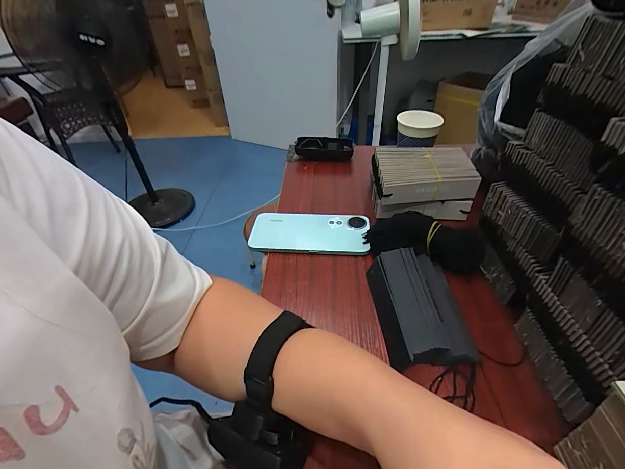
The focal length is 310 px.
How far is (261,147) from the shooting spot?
233.1 centimetres

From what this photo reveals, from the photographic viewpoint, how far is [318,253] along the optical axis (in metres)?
0.402

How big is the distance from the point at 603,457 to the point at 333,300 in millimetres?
233

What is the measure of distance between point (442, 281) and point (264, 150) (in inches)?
87.19

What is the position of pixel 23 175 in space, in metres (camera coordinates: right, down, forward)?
(-0.153, -0.031, 0.164)

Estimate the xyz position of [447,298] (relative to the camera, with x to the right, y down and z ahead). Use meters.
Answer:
(0.145, 0.069, 0.334)

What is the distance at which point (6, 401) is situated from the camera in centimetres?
12.6

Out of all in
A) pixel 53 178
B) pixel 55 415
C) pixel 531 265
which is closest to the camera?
pixel 55 415

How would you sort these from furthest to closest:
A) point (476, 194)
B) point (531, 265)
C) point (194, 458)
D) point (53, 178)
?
point (476, 194) → point (194, 458) → point (531, 265) → point (53, 178)

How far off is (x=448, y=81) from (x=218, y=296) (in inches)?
78.50

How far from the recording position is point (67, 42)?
1104 millimetres

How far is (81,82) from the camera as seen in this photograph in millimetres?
1200

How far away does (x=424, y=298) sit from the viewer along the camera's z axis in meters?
0.318

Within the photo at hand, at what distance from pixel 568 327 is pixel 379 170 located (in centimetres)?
27.1

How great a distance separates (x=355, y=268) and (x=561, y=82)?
0.263 m

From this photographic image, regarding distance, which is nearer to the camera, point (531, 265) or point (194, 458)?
point (531, 265)

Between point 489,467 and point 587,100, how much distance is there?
10.76 inches

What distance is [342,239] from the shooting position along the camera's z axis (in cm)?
41.2

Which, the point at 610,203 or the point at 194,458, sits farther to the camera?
the point at 194,458

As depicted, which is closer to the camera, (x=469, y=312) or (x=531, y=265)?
(x=531, y=265)

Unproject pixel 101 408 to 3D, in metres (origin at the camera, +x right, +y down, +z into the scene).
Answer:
(-0.106, 0.088, 0.156)

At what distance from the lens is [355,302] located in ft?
1.139

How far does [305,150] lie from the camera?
57.3 centimetres
